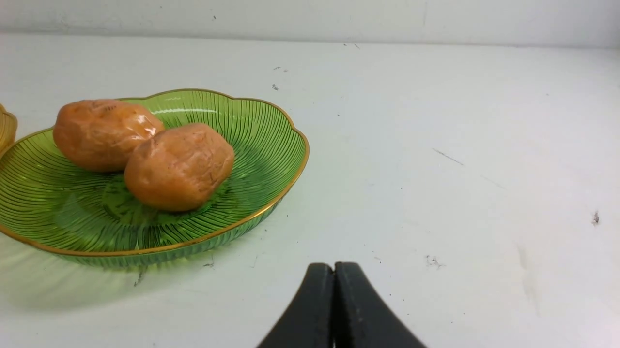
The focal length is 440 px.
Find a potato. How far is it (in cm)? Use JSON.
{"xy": [179, 165], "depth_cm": 32.7}
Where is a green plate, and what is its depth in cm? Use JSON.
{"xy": [71, 213], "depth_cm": 35.7}
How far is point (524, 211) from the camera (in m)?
0.377
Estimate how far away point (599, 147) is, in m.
0.472
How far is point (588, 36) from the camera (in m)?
0.732
